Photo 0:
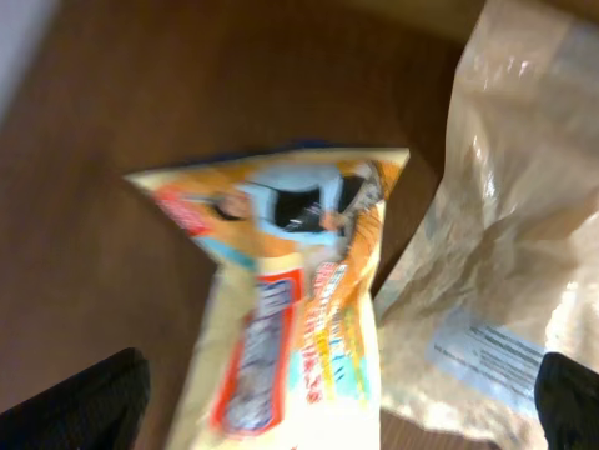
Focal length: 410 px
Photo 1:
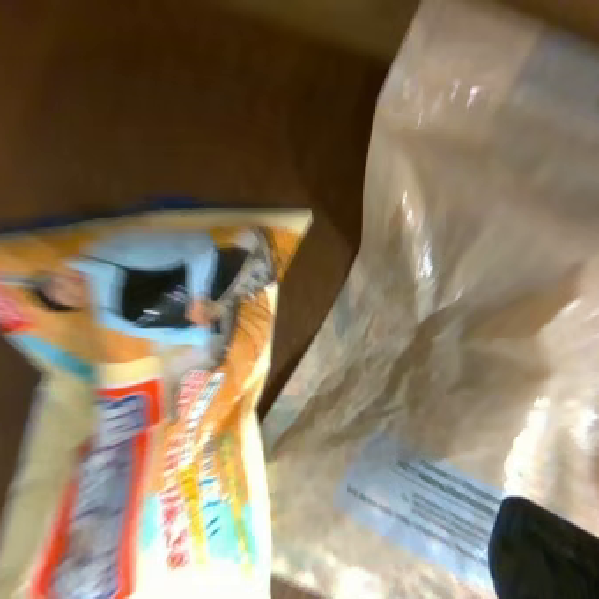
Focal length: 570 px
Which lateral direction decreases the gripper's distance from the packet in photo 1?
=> Right.
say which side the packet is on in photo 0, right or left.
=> Right.
